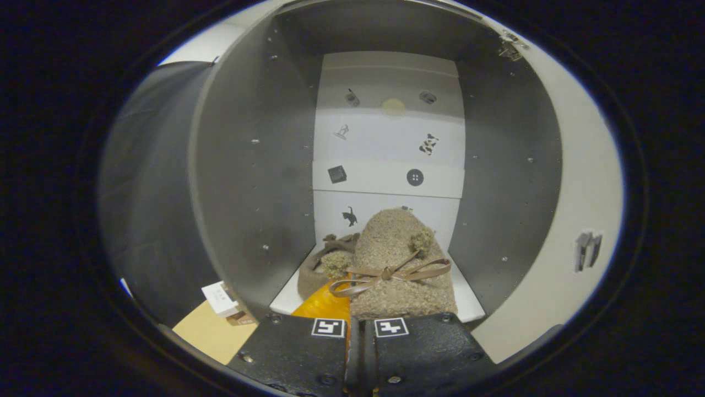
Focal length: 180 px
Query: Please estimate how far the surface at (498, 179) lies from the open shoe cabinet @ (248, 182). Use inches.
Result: About 14.8in apart.
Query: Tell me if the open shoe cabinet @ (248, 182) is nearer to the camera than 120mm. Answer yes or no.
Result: no
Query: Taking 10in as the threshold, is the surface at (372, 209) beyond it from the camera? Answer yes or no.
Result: yes
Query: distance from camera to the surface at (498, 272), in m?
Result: 0.199m or so.
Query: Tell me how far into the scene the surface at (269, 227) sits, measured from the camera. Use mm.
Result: Close to 252mm.
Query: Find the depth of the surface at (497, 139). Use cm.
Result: The camera is 21.8cm from the surface at (497, 139).
